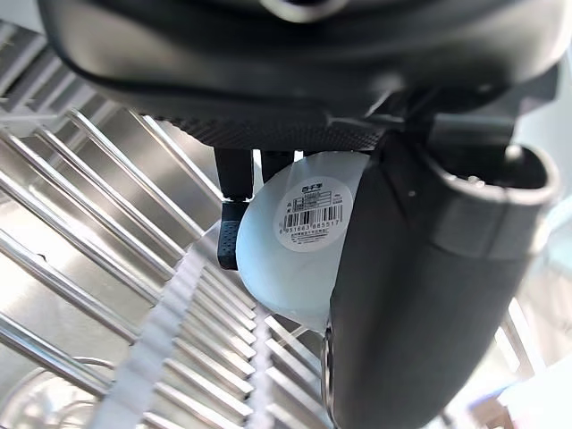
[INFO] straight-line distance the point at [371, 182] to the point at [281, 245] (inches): 2
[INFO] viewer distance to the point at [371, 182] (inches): 2
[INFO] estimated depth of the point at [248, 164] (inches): 5
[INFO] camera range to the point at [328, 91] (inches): 2
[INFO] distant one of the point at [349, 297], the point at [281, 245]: point at [281, 245]
